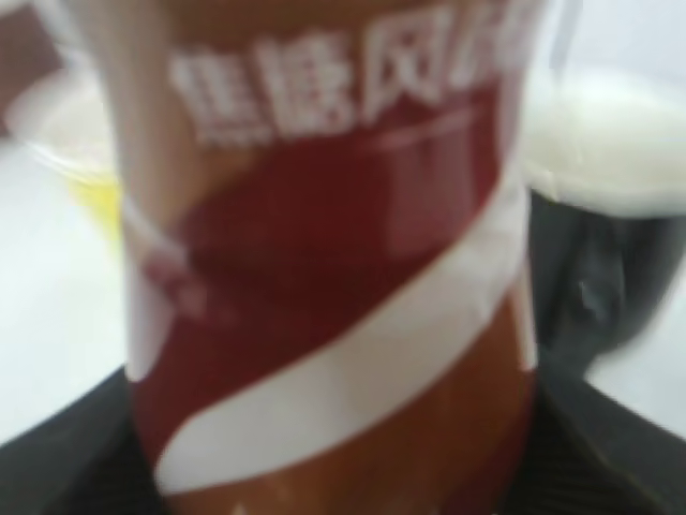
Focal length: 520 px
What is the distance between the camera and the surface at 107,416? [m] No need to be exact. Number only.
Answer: 0.08
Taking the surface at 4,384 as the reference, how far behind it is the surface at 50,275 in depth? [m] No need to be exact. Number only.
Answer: 0.06
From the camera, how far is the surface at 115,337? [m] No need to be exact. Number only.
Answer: 0.31
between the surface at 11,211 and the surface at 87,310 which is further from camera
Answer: surface at 11,211
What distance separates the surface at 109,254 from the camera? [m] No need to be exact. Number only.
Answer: 0.36
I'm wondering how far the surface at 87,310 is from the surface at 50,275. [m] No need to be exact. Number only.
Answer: 0.05
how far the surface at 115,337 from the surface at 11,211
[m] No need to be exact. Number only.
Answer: 0.18
